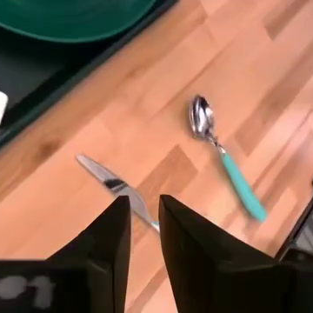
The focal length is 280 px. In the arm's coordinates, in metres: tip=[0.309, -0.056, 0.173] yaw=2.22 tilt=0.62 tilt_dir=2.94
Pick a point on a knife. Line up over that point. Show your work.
Knife: pixel (111, 182)
Where the gripper would land: (43, 187)
Error right in the picture ≈ 0.069 m
Error up in the picture ≈ 0.003 m
Picture right, in the arm's axes = (cos(yaw), sin(yaw)) = (cos(2.22), sin(2.22)) = (-0.605, 0.797)
Picture up, in the arm's axes = (-sin(yaw), cos(yaw)) = (-0.797, -0.605)
Move = error right × picture right + error up × picture up = 0.069 × (-0.605, 0.797) + 0.003 × (-0.797, -0.605) = (-0.044, 0.053) m
Goal = tip + move = (0.309, -0.056) + (-0.044, 0.053) = (0.265, -0.003) m
Distance to move = √((-0.044)² + 0.053²) = 0.069 m
Lined up before the move (within 0.02 m)? 0.069 ≥ 0.02, so no
